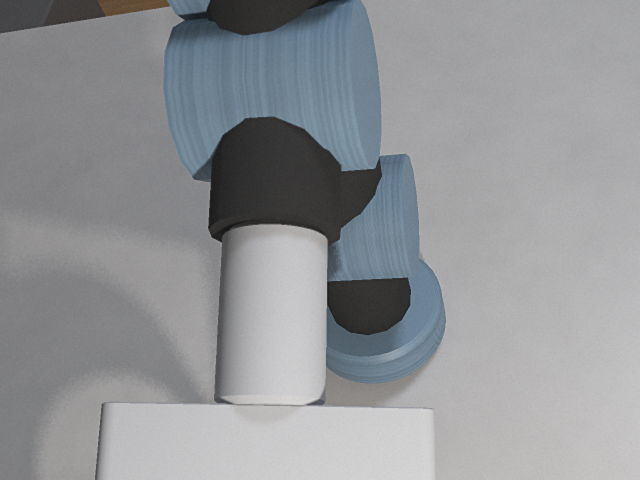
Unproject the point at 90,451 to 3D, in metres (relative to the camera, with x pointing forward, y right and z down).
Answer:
(0.615, -0.170, 0.156)

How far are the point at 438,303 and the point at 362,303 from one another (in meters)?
0.066

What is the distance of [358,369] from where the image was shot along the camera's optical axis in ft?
1.906

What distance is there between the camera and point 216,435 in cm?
33.4

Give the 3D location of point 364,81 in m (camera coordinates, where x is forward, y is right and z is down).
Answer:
(0.380, 0.020, -0.072)

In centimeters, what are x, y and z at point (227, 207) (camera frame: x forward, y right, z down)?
(35.6, -4.0, -1.4)

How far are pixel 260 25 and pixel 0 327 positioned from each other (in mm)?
459

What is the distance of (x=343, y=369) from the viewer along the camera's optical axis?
0.589 meters

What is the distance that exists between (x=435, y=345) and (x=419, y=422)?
26.0 cm

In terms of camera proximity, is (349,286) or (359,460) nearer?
(359,460)

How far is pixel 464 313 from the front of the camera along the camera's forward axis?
61.8 cm

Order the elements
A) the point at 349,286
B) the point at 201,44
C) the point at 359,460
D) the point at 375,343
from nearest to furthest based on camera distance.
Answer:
the point at 359,460 < the point at 201,44 < the point at 349,286 < the point at 375,343

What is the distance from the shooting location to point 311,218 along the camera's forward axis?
0.354 metres

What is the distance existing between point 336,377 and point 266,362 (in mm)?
280

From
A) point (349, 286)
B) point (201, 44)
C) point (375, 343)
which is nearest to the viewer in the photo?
point (201, 44)

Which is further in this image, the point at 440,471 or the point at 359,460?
the point at 440,471

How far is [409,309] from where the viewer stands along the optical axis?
58.9cm

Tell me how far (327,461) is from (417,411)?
42 millimetres

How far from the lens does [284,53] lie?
0.357m

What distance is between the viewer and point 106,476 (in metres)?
0.328

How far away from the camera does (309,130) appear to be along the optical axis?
1.186ft

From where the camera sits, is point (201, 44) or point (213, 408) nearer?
point (213, 408)

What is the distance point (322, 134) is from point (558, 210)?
351 millimetres
